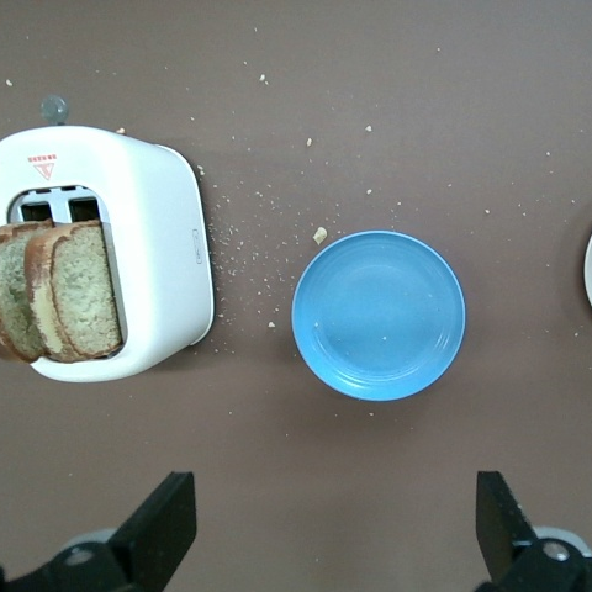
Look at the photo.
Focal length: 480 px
[request] Would pulling the toaster to the right bring it closer to the centre of the photo? Return JSON.
[reply] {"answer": "yes"}
[request] To spot the toaster near the end of an edge-to-edge sweep of the photo, should the sweep begin at the left or right edge? Return JSON.
[reply] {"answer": "right"}
